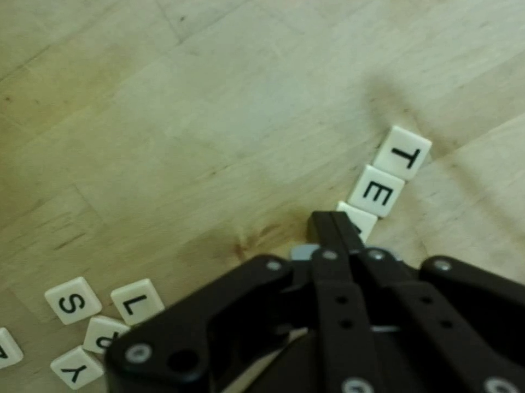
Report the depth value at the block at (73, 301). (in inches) The depth is 7.1 inches.
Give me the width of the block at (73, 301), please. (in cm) I'd put it at 2.0 centimetres.
